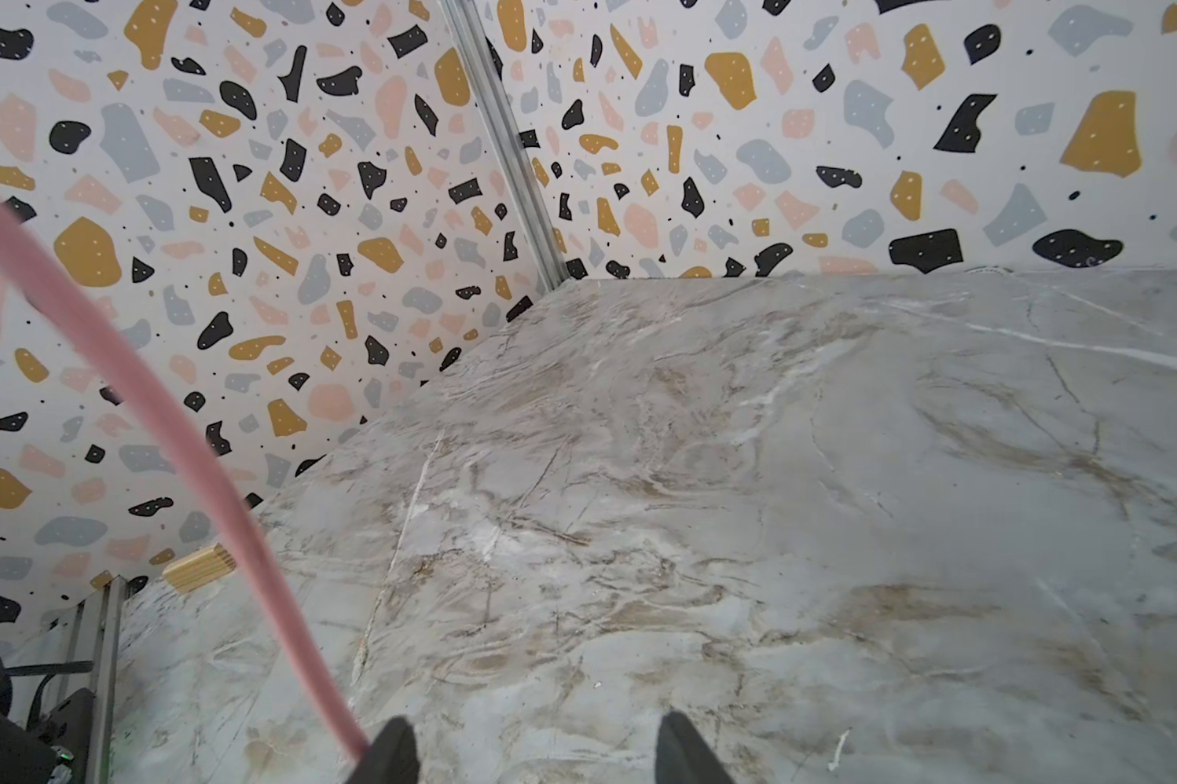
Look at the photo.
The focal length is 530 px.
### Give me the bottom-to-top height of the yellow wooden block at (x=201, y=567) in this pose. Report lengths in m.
Approx. 0.025 m.

